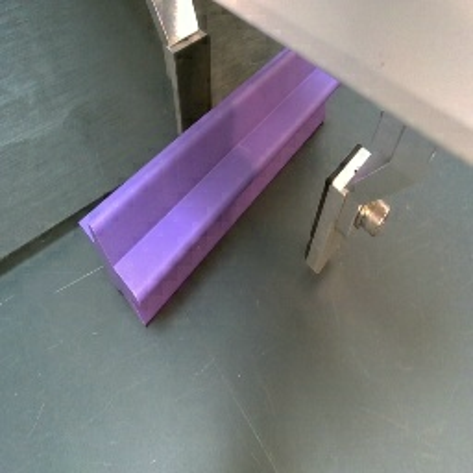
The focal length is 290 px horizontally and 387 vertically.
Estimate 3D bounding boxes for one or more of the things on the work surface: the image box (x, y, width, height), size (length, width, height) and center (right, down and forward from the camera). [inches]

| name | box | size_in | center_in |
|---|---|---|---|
| purple plastic block | [79, 50, 259, 273] | [5.5, 1.0, 1.6] | [0.1, -1.0, 5.7] |

